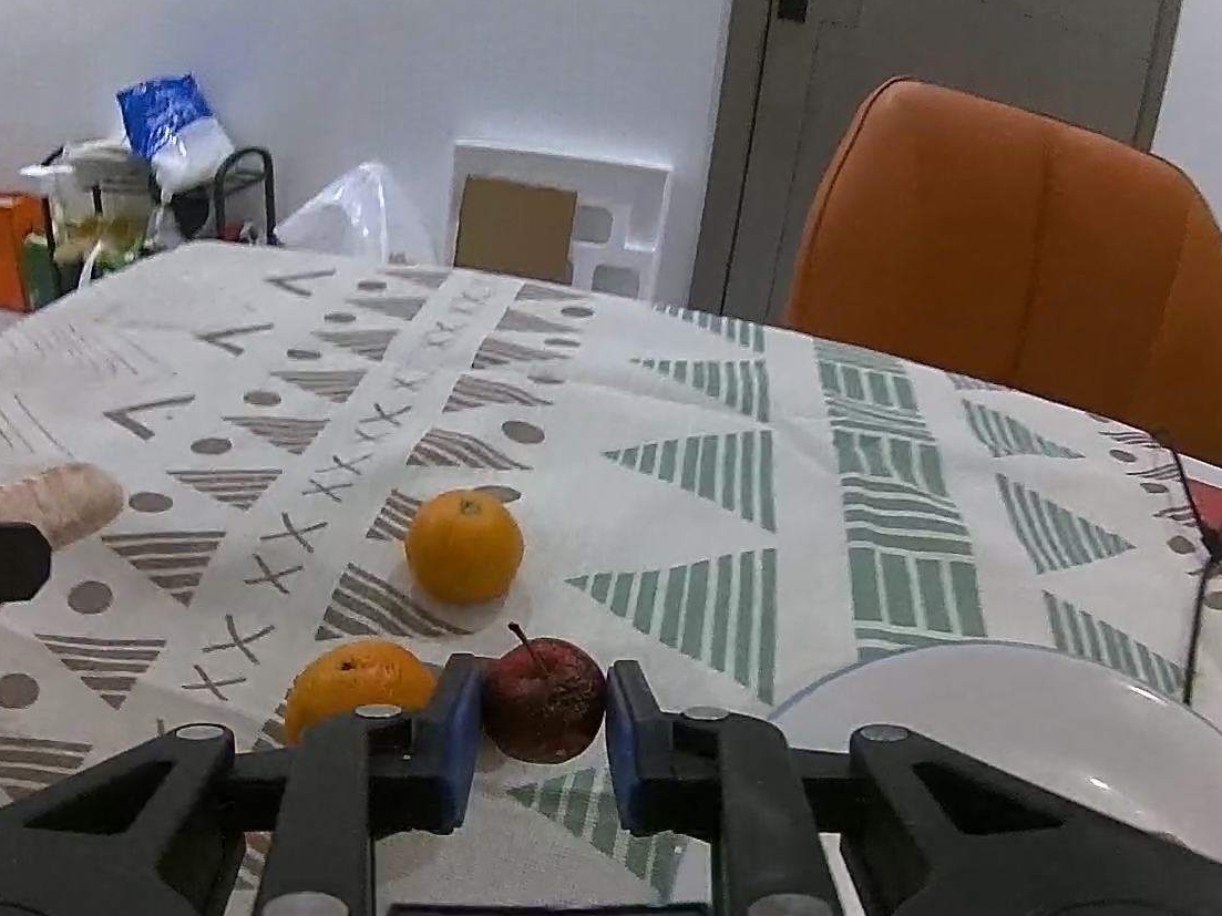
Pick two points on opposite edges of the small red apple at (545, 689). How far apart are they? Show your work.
Physical size ≈ 2.1 cm
Edges: (522, 760), (562, 641)
Apparent size = √((562 − 522)² + (760 − 641)²) = 126 px
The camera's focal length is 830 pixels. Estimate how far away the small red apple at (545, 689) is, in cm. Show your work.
Distance = focal length × physical size ÷ apparent size = 830 × 2.1 ÷ 126 = 13.8 cm
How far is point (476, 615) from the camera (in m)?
0.266
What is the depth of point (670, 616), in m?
0.272
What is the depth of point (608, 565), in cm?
29.0
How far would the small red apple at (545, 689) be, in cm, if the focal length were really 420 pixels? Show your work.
Distance = focal length × physical size ÷ apparent size = 420 × 2.1 ÷ 126 = 7.0 cm
